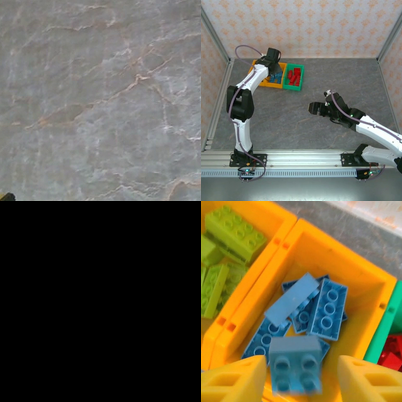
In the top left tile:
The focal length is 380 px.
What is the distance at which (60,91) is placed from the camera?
1.273ft

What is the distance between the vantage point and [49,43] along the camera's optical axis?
0.413m

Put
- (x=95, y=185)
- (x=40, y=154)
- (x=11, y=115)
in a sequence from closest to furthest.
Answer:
(x=95, y=185) < (x=40, y=154) < (x=11, y=115)

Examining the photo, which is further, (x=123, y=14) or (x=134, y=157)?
(x=123, y=14)

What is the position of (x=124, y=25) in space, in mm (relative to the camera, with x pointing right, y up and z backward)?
(22, 69, -343)

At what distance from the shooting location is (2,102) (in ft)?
1.485

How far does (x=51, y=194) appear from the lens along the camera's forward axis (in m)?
0.371

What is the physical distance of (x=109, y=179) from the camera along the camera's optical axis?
0.325m

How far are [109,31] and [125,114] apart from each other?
0.083m

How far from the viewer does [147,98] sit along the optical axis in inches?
12.25

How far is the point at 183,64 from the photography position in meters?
0.292

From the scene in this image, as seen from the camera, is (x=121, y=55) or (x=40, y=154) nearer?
(x=121, y=55)

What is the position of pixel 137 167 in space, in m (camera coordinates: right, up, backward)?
(0.030, -0.054, -0.307)

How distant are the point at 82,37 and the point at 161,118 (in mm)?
131

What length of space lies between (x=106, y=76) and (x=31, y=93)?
0.347 ft

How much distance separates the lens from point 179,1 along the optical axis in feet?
0.999

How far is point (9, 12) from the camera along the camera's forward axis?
1.571 ft

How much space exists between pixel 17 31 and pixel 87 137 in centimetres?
17.9

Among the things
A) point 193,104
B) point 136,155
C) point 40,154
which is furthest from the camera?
point 40,154

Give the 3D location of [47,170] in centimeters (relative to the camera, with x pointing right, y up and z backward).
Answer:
(-4.8, -6.6, -38.0)

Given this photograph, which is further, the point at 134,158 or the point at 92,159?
the point at 92,159

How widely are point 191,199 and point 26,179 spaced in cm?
18.9

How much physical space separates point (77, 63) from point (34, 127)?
81mm
